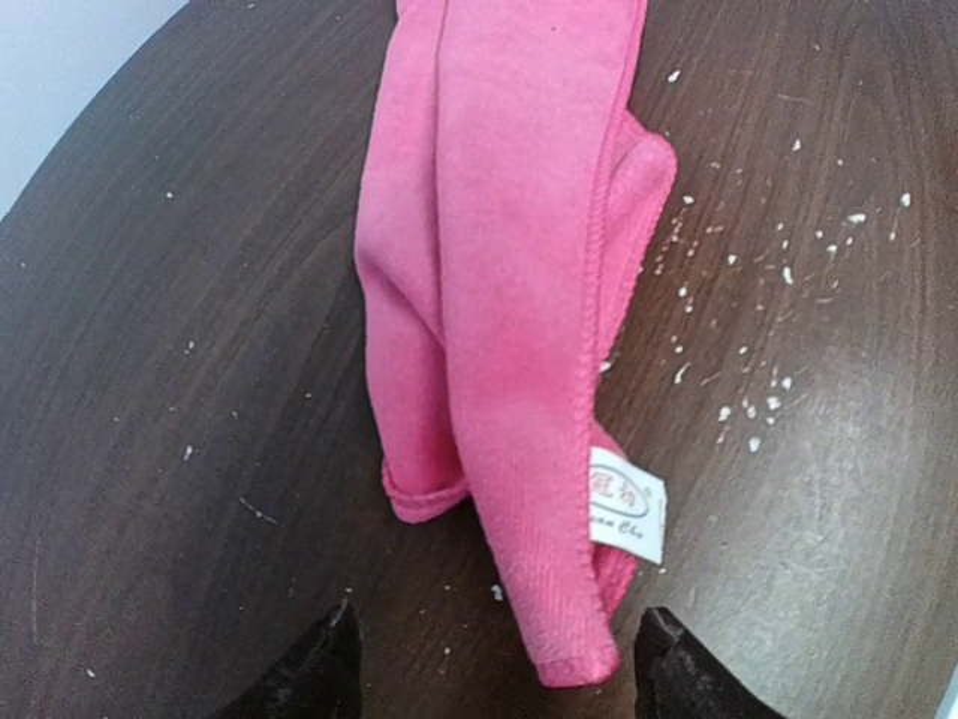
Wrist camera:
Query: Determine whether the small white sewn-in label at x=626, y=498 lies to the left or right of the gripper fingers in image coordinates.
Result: Right.
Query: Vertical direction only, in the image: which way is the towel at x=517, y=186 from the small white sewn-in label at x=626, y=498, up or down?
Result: Up.
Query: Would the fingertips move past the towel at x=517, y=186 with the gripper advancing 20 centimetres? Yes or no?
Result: Yes.
